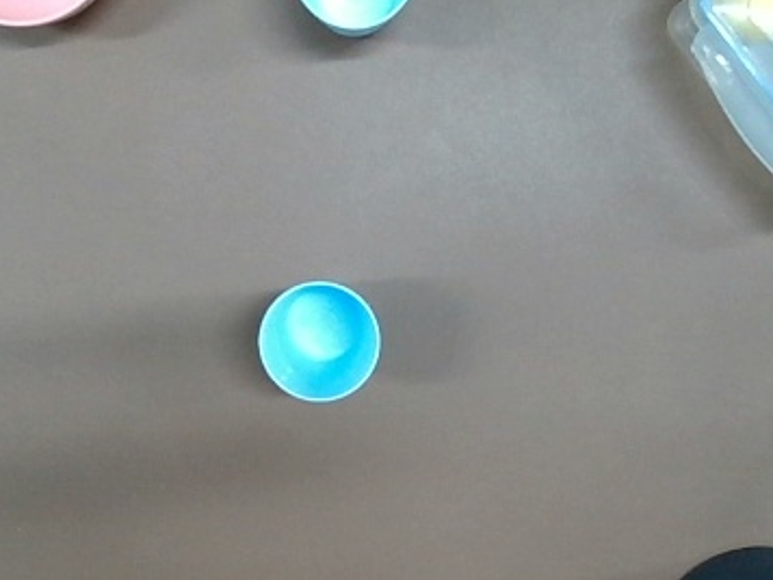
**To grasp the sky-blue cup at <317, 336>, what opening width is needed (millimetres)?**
82 mm

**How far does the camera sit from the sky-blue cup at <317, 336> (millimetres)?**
603 mm

